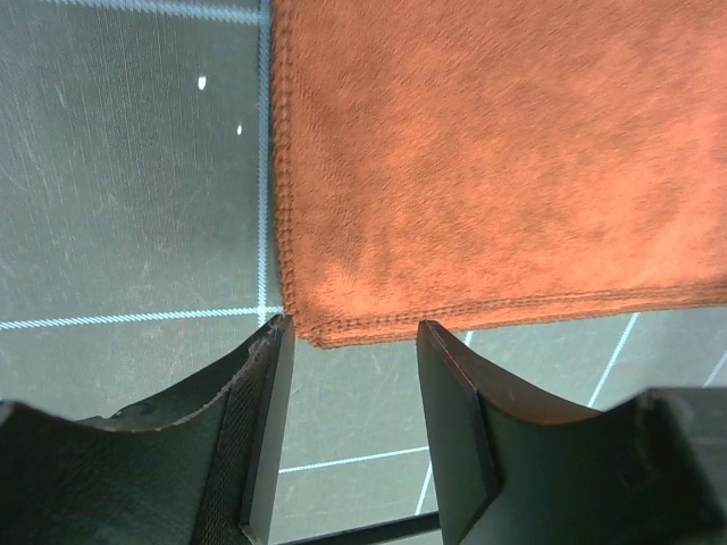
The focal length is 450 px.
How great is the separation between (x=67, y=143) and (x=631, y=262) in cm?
24.8

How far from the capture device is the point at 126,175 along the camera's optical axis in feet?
0.488

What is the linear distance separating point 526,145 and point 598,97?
0.033m

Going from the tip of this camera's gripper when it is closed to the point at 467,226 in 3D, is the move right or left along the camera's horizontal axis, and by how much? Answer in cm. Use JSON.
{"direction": "right", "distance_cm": 4.7}

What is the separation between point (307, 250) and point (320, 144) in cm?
4.2

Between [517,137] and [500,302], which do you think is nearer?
[517,137]

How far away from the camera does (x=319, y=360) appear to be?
0.212 metres

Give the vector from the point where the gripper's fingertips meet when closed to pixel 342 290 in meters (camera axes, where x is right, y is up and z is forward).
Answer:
(-0.006, 0.012, 0.039)

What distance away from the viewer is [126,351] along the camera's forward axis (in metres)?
0.182

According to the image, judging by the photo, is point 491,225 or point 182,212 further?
point 491,225

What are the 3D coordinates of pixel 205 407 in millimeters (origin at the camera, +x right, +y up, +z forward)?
(-28, -23, 77)

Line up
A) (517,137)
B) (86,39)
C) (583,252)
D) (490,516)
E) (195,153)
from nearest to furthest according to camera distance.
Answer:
(490,516) → (86,39) → (195,153) → (517,137) → (583,252)

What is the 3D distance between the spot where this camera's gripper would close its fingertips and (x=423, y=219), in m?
0.059

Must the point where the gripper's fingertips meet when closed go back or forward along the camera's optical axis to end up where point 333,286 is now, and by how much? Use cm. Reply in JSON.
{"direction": "forward", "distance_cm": 3.7}

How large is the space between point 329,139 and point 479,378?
0.100 metres

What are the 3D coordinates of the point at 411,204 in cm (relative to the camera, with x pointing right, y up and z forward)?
(1.9, 2.8, 17.7)

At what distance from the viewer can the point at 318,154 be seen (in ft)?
0.514

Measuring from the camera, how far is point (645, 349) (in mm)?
279

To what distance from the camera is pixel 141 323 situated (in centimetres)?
17.8

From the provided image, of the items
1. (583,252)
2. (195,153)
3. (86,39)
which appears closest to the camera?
(86,39)

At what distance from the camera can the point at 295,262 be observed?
7.00 inches

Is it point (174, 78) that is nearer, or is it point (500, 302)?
point (174, 78)

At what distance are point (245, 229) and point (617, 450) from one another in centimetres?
15.0

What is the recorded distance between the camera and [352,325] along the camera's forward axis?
19.8 cm

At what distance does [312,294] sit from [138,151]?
0.271 ft

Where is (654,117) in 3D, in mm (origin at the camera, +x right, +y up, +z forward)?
(122, 66, 185)

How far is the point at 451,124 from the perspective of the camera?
164 mm
